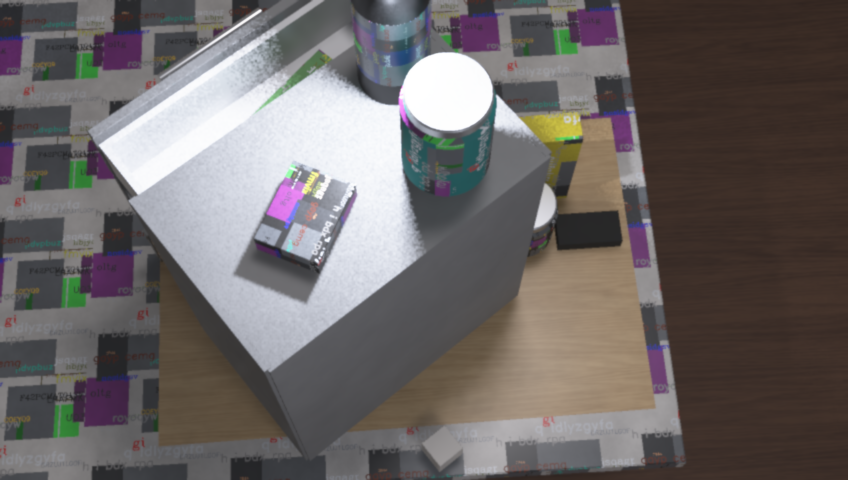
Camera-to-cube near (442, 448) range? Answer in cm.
144 cm

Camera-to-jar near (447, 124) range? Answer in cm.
102 cm

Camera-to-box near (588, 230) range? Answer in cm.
156 cm

